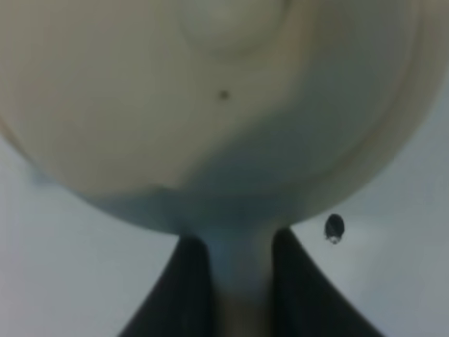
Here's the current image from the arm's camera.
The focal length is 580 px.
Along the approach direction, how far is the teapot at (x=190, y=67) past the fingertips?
It's 4.7 cm.
